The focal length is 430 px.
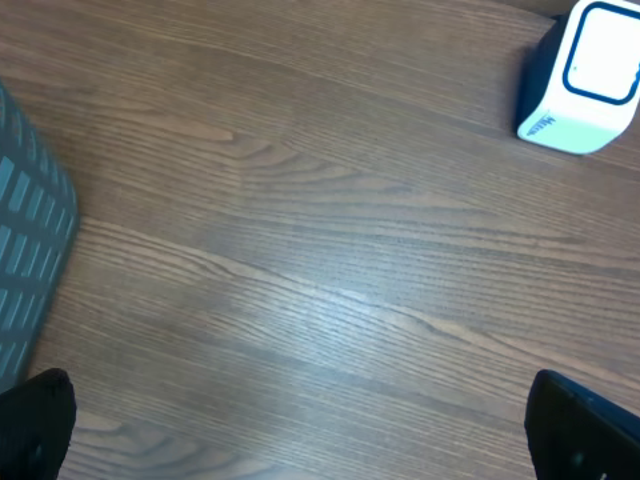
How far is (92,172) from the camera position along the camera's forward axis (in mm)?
397

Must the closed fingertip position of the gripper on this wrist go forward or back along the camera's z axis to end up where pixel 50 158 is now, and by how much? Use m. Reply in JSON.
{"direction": "forward", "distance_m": 0.201}

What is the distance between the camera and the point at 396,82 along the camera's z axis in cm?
46.6

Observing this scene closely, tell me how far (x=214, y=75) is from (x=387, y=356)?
0.326 m

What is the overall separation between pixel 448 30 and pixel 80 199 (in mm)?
427

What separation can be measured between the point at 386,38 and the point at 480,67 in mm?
109

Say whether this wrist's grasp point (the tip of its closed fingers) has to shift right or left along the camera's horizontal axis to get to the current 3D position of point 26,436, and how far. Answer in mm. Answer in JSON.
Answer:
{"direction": "left", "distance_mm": 46}

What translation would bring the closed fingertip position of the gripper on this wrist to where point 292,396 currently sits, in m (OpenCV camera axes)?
(-0.018, 0.105, 0.287)

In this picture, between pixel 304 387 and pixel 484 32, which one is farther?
pixel 484 32

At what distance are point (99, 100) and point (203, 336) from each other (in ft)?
0.830

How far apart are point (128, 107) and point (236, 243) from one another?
0.572 ft

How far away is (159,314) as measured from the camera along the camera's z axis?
0.380 metres

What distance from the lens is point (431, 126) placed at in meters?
0.460

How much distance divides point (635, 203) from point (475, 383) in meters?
0.266

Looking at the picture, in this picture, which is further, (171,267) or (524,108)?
(524,108)

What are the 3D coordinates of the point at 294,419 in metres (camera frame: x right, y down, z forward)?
(-0.023, 0.157, 0.378)

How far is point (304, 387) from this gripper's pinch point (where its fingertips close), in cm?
30.6

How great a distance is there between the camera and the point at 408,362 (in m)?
0.403

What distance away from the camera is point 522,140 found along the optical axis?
0.472 meters

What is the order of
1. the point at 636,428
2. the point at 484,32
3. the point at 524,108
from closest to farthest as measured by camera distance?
1. the point at 636,428
2. the point at 524,108
3. the point at 484,32

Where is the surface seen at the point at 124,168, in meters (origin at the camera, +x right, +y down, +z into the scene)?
(-0.187, -0.068, 0.403)

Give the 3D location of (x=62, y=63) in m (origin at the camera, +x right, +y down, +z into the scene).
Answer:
(-0.258, -0.177, 0.416)

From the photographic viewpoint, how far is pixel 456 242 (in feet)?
1.430

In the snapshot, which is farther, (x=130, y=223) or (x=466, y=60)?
(x=466, y=60)

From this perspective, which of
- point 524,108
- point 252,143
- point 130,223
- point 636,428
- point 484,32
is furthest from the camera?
point 484,32

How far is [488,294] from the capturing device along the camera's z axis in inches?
16.90

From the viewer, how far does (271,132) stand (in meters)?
0.432
